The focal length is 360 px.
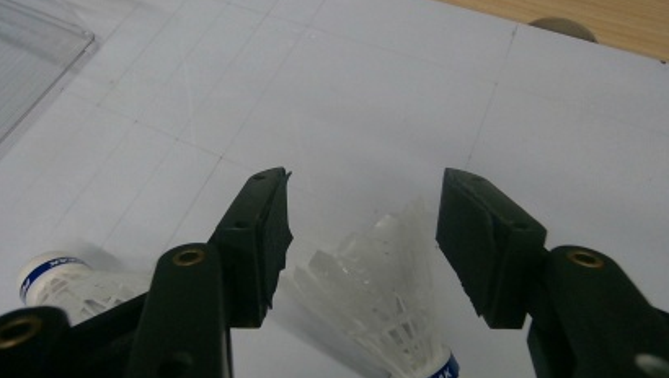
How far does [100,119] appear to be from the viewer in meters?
0.208

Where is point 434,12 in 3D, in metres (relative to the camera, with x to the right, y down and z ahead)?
(0.063, -0.112, 0.222)

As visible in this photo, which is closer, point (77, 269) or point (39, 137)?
point (77, 269)

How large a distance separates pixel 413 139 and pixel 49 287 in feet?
0.578

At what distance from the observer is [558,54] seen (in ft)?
0.668

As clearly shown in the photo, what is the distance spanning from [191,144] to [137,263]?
6.8 centimetres

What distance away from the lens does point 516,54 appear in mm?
206

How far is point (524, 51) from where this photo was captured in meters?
0.206

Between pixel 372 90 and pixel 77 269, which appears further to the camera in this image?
pixel 372 90

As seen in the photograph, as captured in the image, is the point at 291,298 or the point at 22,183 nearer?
the point at 291,298

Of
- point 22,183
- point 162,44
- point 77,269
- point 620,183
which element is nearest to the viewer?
point 77,269

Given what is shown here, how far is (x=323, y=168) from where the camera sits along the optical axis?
185 mm

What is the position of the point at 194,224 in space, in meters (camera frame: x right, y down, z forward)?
(-0.070, 0.018, 0.178)

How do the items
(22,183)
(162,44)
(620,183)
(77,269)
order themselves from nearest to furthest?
(77,269), (620,183), (22,183), (162,44)

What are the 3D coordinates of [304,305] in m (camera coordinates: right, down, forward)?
(-0.014, 0.053, 0.160)

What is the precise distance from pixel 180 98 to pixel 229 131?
4.0 centimetres

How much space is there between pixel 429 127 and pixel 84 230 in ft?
0.617

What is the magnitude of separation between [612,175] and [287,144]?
0.541 feet

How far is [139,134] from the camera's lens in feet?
0.662

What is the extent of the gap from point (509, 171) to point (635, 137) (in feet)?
0.227

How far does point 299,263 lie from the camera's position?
16.7cm

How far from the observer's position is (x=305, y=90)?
0.675 feet

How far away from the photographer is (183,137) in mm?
199
